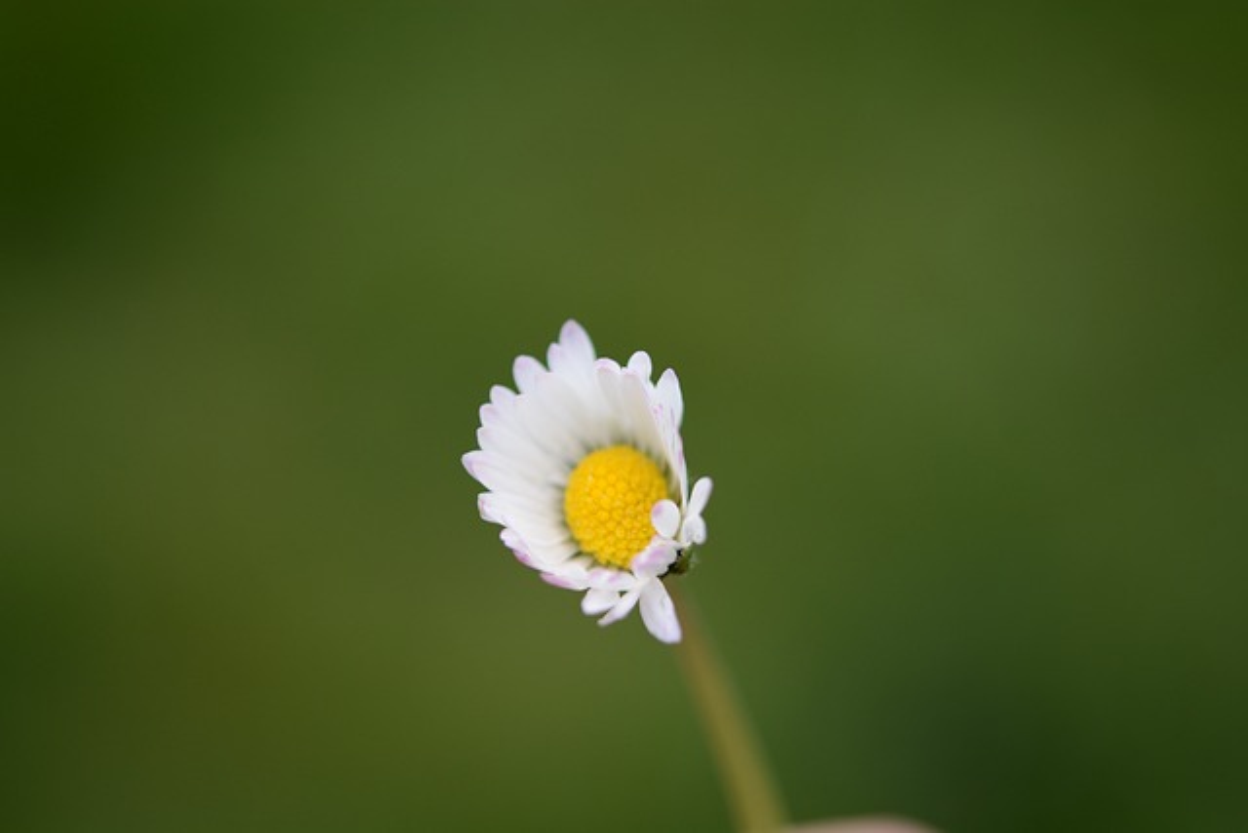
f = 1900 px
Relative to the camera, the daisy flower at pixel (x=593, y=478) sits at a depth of 4.4 inches.
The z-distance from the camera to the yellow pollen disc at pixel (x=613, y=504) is 4.3 inches.
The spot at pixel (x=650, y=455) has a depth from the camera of 4.4 inches.
